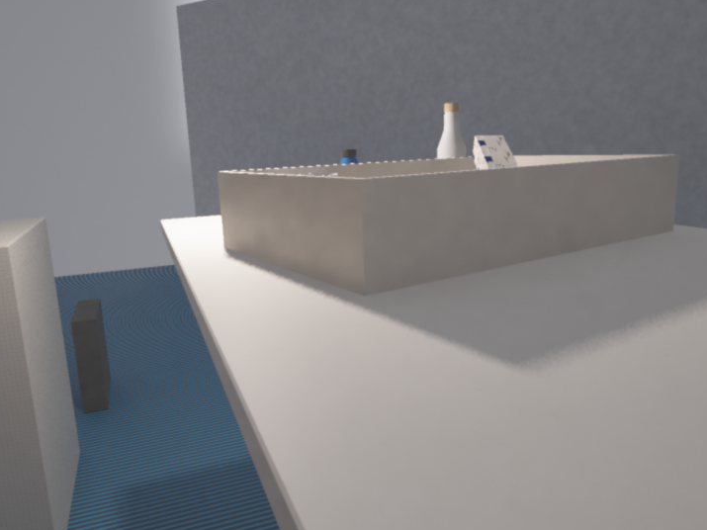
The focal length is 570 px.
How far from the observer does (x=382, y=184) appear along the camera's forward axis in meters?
0.58

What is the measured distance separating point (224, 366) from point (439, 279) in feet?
0.98

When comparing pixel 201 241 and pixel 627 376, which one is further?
pixel 201 241

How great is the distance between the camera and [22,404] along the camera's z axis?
1326mm

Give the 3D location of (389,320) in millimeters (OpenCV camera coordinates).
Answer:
(32, 49, 503)

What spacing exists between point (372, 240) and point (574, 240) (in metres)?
0.34

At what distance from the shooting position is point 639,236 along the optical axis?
2.809 feet

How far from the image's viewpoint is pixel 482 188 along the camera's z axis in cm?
65.8

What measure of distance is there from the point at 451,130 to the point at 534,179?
51.8 cm

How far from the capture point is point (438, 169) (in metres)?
1.13

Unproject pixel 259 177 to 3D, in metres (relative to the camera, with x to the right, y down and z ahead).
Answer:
(-0.126, -0.118, 0.763)

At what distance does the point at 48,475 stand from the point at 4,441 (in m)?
0.15

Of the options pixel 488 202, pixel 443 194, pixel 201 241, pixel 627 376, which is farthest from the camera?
pixel 201 241

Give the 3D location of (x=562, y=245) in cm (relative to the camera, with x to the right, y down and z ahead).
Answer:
(27.8, -2.6, 75.6)

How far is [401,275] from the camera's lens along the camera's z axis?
61.1cm

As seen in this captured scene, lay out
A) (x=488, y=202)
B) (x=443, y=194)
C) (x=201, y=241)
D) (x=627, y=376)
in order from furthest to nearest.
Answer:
1. (x=201, y=241)
2. (x=488, y=202)
3. (x=443, y=194)
4. (x=627, y=376)

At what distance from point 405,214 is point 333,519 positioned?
1.317 ft

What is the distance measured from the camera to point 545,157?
3.538 feet

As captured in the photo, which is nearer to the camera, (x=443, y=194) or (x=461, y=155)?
(x=443, y=194)

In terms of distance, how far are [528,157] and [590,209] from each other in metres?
0.36

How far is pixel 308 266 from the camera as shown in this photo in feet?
2.24

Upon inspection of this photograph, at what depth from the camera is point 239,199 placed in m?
0.83

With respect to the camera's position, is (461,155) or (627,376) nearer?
(627,376)
